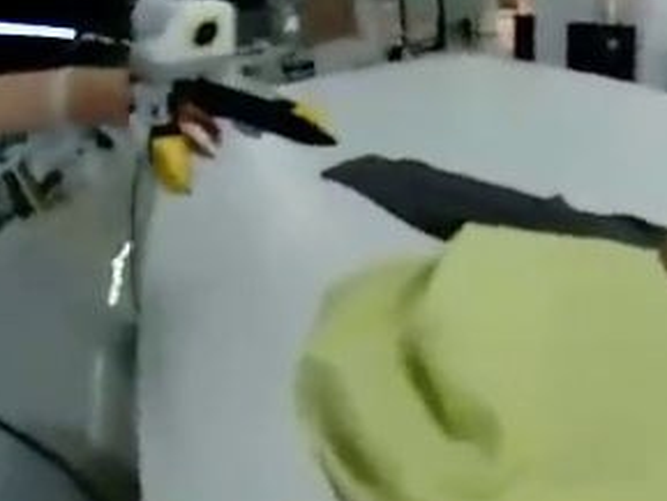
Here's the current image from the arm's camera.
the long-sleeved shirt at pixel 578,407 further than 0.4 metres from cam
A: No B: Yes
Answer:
A
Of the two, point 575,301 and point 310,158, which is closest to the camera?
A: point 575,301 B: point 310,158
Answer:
A
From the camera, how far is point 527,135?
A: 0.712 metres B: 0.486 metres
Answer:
A
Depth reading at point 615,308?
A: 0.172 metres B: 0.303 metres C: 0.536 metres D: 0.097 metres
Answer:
B
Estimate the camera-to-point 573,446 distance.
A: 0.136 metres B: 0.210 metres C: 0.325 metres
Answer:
B
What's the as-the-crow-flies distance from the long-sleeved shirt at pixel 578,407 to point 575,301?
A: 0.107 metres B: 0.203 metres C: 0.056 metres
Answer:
A
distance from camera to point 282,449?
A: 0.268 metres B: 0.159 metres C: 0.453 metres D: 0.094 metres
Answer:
A
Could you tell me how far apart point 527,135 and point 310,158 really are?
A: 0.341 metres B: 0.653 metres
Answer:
A
